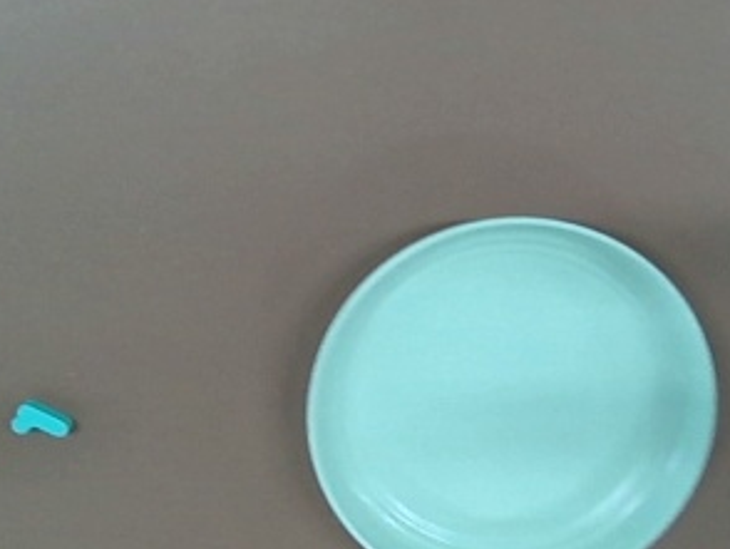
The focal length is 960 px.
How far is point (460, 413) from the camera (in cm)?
48.7
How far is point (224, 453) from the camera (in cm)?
49.3
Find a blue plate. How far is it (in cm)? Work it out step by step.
Location: (517, 386)
Opposite edges: (309, 409), (716, 409)
Apparent size = 716 - 309 = 407 px
Actual size ≈ 19.8 cm
Depth = focal length * actual size / apparent size = 960 * 19.8 / 407 = 46.7 cm
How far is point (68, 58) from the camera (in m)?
0.44
